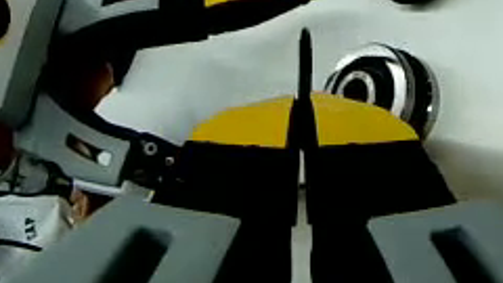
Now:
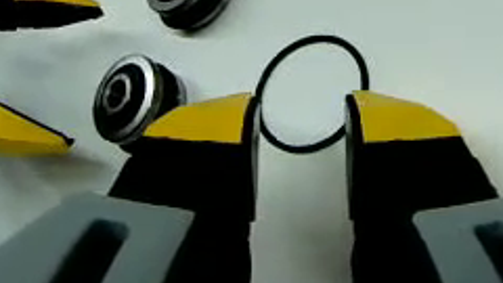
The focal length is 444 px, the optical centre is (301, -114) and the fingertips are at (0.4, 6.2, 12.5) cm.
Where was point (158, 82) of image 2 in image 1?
[408, 74]
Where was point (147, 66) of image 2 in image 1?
[390, 55]
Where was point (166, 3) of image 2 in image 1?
out of view
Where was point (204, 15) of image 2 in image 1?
out of view
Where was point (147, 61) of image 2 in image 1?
[388, 50]
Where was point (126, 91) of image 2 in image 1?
[369, 91]
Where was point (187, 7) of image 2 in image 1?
out of view
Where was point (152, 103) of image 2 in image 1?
[405, 101]
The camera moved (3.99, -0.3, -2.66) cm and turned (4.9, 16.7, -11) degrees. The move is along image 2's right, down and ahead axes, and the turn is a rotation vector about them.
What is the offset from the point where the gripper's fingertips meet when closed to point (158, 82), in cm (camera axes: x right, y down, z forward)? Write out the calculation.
Same point in image 1: (408, 74)
Lens distortion: too large to triangulate
Depth ≈ 15.6 cm
Right of the camera ≈ -5.6 cm
Down from the camera ≈ 7.7 cm
Offset = (right, down, depth) - fingertips = (-5.6, 7.7, 15.6) - (0.4, 6.2, 12.5) = (-6.0, 1.5, 3.1) cm
If I closed now, would that point be between the fingertips? no
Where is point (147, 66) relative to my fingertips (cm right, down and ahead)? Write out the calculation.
Same point in image 1: (390, 55)
Lens distortion: too large to triangulate
Depth ≈ 16.2 cm
Right of the camera ≈ -6.2 cm
Down from the camera ≈ 7.3 cm
Offset = (right, down, depth) - fingertips = (-6.2, 7.3, 16.2) - (0.4, 6.2, 12.5) = (-6.6, 1.1, 3.7) cm
If I closed now, would that point be between the fingertips? no
